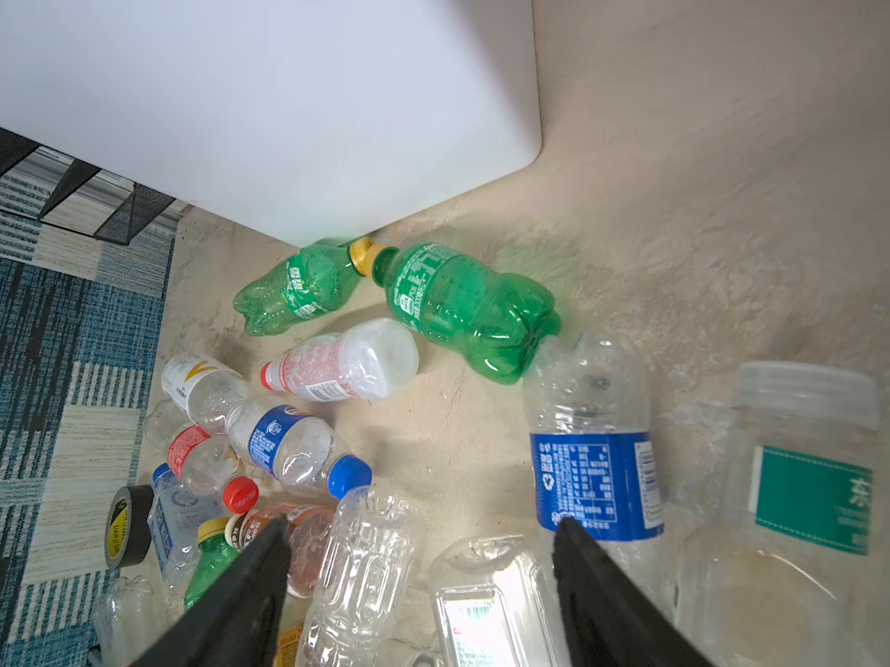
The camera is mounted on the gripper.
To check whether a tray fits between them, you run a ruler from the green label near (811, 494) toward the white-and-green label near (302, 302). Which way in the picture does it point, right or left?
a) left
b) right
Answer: a)
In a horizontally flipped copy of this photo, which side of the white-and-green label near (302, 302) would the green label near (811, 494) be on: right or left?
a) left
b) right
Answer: a)
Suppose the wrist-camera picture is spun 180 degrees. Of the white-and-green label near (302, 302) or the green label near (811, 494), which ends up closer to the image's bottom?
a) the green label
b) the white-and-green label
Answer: b)
